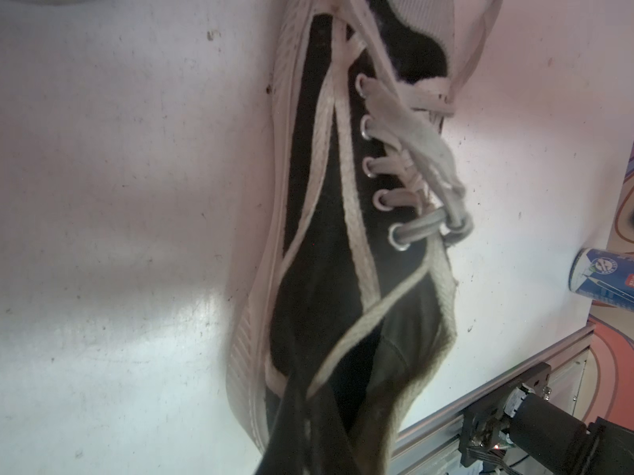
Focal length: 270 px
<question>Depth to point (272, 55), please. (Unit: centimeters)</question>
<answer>Roughly 12.1 cm</answer>
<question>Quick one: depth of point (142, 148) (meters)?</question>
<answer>Roughly 0.103 m</answer>
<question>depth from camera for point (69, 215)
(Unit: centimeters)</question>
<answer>Roughly 9.5 cm</answer>
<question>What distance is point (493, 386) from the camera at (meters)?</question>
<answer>Roughly 0.328 m</answer>
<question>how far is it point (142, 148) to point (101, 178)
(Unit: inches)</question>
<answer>Roughly 0.7 in</answer>
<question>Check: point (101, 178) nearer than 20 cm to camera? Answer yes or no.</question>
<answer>Yes</answer>
